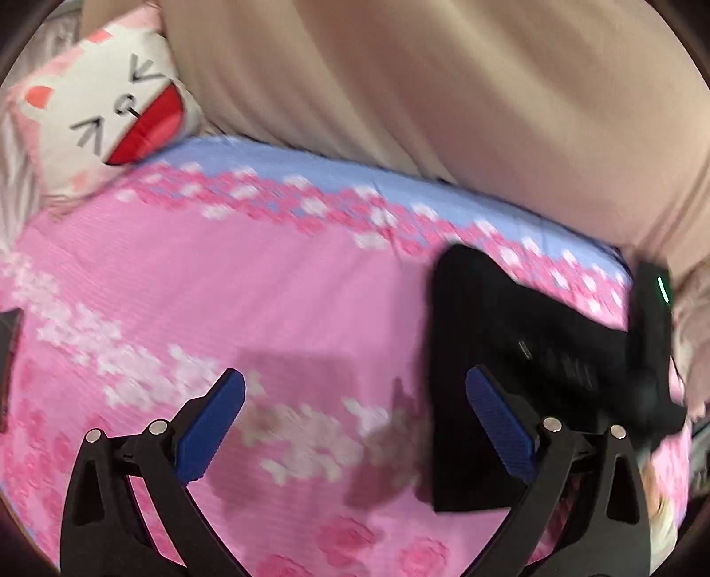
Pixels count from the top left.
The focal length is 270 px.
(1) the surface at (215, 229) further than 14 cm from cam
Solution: Yes.
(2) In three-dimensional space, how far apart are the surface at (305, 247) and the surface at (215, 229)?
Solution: 10.7 cm.
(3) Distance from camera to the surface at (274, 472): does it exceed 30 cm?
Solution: No.
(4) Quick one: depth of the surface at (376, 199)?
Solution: 36.1 cm.
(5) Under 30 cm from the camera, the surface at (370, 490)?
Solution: Yes.
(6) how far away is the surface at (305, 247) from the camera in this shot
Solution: 27.8 cm.
